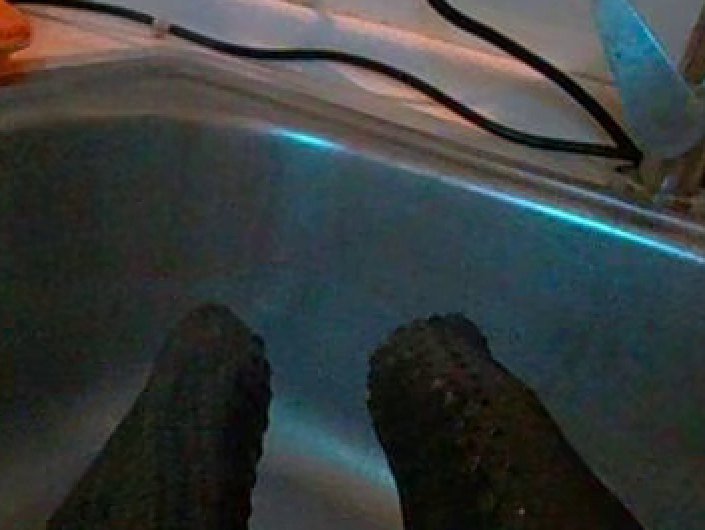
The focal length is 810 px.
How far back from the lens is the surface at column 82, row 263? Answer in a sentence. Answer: I'd estimate 13.8 inches.
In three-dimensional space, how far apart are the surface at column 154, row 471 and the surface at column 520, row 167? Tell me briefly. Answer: roughly 12.8 inches
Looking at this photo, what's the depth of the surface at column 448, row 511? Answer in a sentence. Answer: I'd estimate 2.9 inches.
